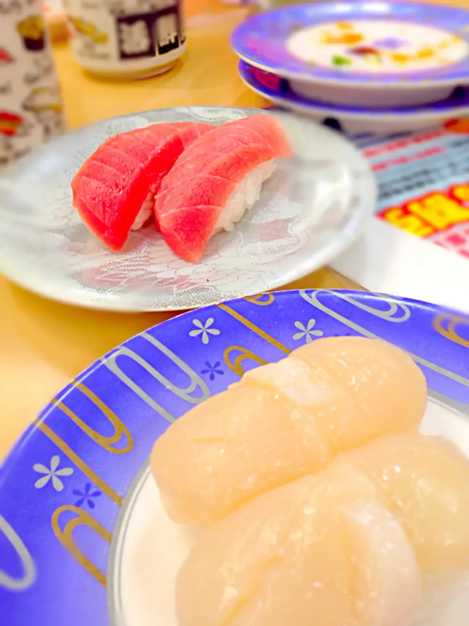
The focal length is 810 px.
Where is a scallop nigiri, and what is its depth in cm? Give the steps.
Location: (284, 424)
Endpoints: (158, 485), (413, 364)
Apparent span = √((413 - 158)² + (485 - 364)²) = 282 px
Physical span ≈ 6.7 cm
Distance = focal length × physical span / apparent span = 810 × 6.7 / 282 = 19.2 cm
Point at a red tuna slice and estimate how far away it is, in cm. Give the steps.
Location: (212, 179)
Endpoints: (164, 238), (267, 115)
Apparent span = √((267 - 164)² + (238 - 115)²) = 160 px
Physical span ≈ 5.5 cm
Distance = focal length × physical span / apparent span = 810 × 5.5 / 160 = 27.8 cm
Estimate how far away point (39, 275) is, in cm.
24.7
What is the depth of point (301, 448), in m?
0.187
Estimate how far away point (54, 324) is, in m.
0.250
